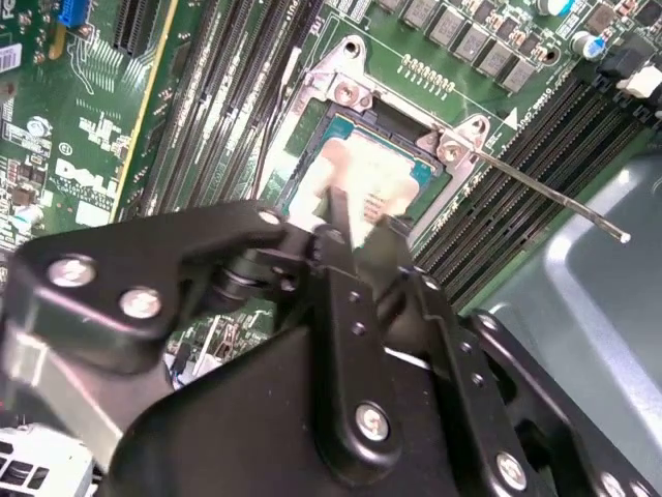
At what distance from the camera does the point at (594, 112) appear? 5.9 in
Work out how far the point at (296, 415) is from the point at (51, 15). 5.4 in
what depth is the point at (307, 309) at 3.8 in
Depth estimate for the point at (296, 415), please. 2.5 in
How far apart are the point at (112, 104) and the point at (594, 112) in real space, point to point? 7.1 in
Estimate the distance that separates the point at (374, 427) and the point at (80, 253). 2.2 in
